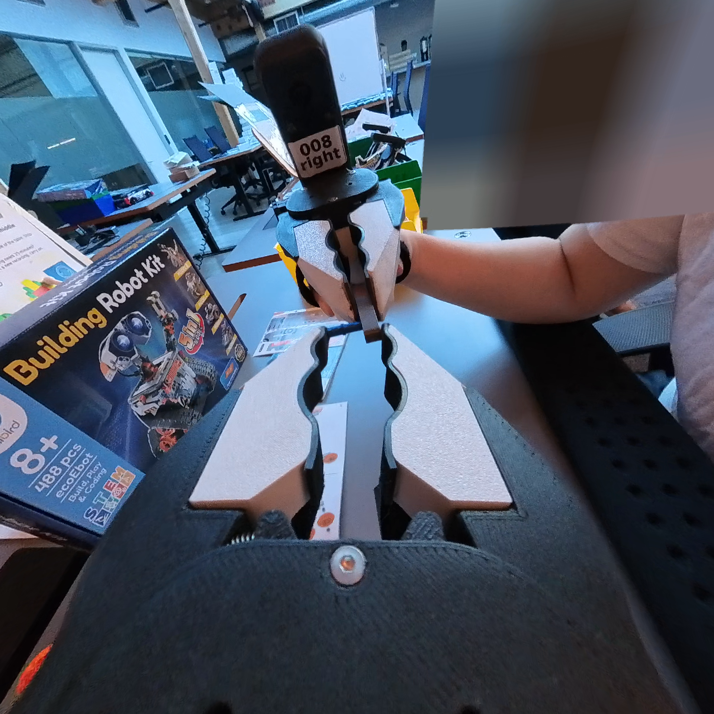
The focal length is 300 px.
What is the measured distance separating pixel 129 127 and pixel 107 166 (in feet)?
3.40

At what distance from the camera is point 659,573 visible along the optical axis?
199 millimetres

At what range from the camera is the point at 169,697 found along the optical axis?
0.125ft

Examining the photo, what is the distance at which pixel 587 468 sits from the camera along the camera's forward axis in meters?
0.26

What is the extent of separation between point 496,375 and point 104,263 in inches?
18.49

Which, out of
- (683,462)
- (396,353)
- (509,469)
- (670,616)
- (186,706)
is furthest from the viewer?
(683,462)

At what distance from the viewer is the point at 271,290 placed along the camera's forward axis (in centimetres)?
70.5

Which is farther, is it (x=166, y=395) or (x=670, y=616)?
(x=166, y=395)

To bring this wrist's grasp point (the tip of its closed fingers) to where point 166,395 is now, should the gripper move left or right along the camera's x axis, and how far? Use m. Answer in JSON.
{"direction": "left", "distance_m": 0.222}

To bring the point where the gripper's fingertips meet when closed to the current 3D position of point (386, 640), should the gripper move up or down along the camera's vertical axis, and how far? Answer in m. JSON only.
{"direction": "down", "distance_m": 0.054}

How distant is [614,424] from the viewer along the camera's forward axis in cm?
27.6

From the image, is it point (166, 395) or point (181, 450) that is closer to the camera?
point (181, 450)

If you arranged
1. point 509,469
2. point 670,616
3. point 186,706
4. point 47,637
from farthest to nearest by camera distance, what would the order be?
1. point 47,637
2. point 670,616
3. point 509,469
4. point 186,706

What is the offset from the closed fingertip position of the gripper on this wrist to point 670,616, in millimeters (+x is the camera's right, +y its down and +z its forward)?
(195, 175, 33)

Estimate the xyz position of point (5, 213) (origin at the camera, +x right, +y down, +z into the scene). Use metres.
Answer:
(-0.413, -0.168, 0.352)

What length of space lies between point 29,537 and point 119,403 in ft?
0.79

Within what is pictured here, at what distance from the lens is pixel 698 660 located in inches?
6.73

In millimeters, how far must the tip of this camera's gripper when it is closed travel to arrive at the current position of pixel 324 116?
158

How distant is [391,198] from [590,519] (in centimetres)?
29.7

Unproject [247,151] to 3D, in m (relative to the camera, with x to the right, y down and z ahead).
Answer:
(-1.353, -2.538, 3.700)

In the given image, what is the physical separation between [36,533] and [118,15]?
820.9cm

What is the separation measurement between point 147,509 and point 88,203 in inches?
110.64

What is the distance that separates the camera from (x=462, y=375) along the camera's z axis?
38.7 centimetres

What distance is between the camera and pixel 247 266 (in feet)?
3.04

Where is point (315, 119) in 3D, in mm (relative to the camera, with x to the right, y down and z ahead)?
(-28, -161, 203)

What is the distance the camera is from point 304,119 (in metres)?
0.20

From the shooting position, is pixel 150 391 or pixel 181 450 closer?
pixel 181 450
